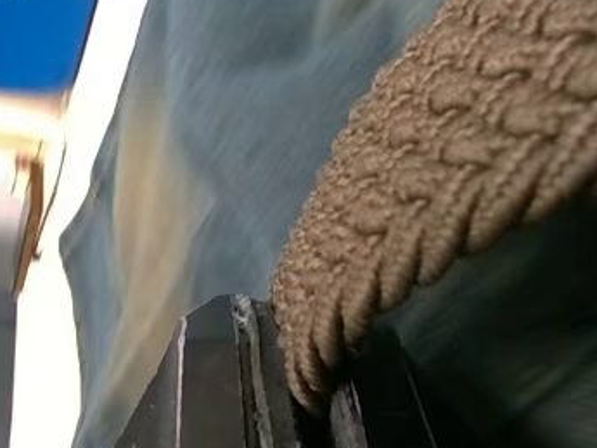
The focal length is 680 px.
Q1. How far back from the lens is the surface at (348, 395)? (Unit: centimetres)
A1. About 6.4 cm.

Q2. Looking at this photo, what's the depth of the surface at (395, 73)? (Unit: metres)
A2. About 0.078 m.

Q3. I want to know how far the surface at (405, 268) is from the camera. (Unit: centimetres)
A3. About 6.2 cm.

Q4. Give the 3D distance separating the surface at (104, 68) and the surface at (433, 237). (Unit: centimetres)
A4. About 50.7 cm.

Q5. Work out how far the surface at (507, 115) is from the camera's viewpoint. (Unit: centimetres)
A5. About 6.1 cm.

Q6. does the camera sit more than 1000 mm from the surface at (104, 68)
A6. No.

